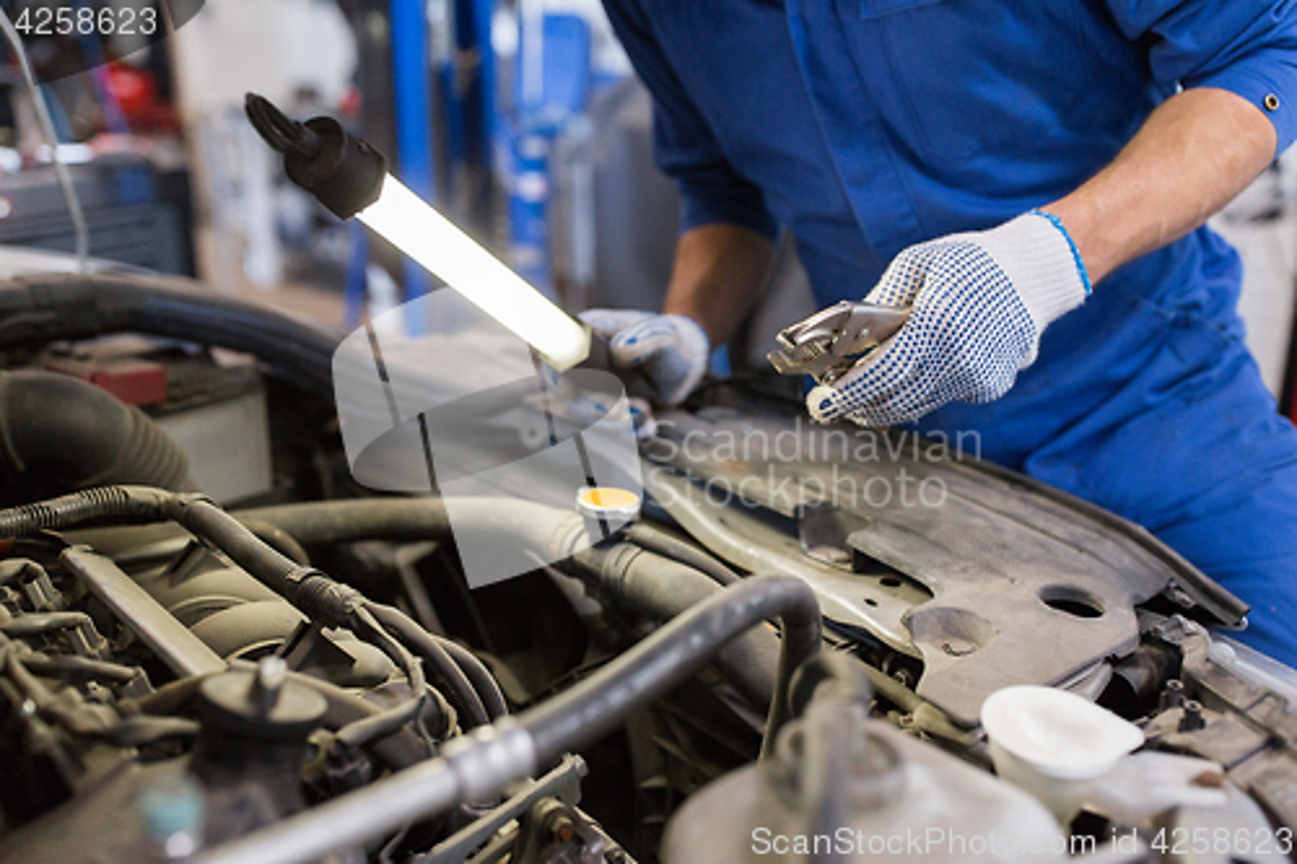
Checking: how far is the metal pliers at pixel 833,338 from the handheld work light at pixel 416,227? I need it in inches.
=> The 3D distance between the metal pliers at pixel 833,338 and the handheld work light at pixel 416,227 comes to 10.1 inches.
Along the viewing direction, how far away is the handheld work light at pixel 416,227? I need it in inches.
=> The handheld work light at pixel 416,227 appears at a camera distance of 26.7 inches.
Which object has the greater depth, the surface at 71,291 or the blue and white glove at pixel 961,320?
=> Comparing how far the surface at 71,291 and the blue and white glove at pixel 961,320 are from the camera, the farther is the surface at 71,291.
How much distance separates the camera from the metal pliers at pixel 833,338? I need it in inches.
=> The metal pliers at pixel 833,338 appears at a camera distance of 27.8 inches.
I'd like to know the distance between the surface at 1103,237 and the blue and white glove at pixel 961,320. I need it in inches.
=> Going straight from the surface at 1103,237 to the blue and white glove at pixel 961,320 covers 6.2 inches.
Depth order question: does the surface at 1103,237 come after the surface at 1090,730 going away from the camera?
=> yes
